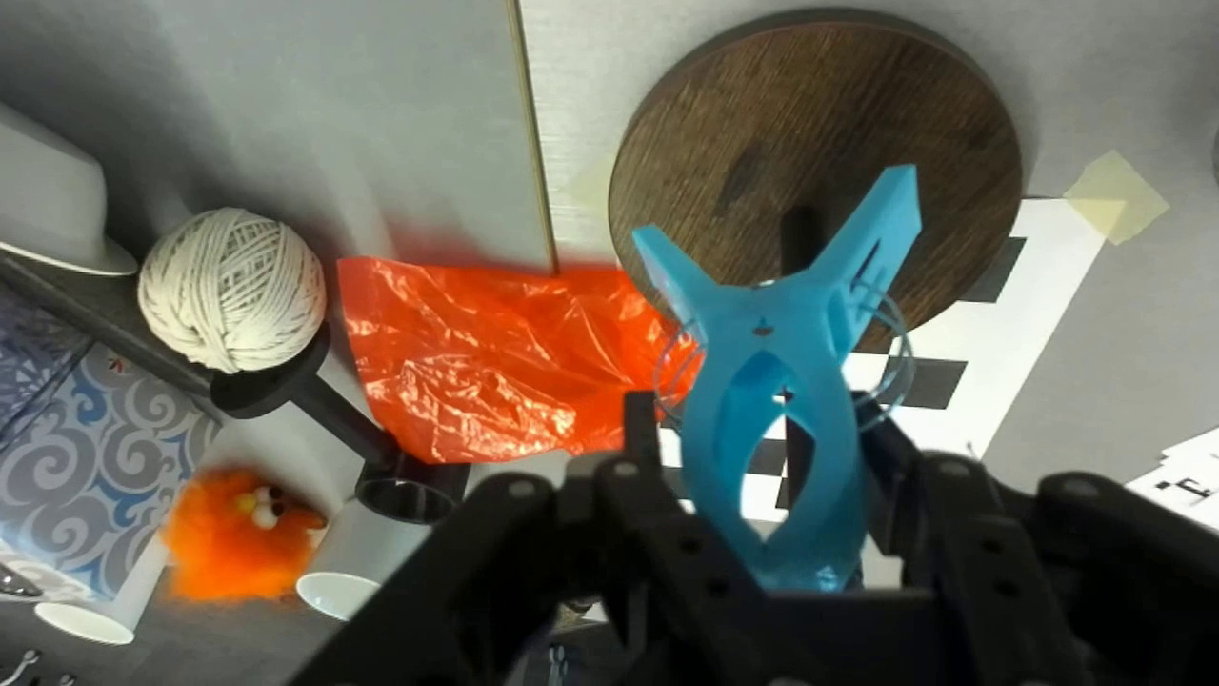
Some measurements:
How wide is the orange-red plastic bag from the gripper's point of view in inches? Round it. -> 6 inches
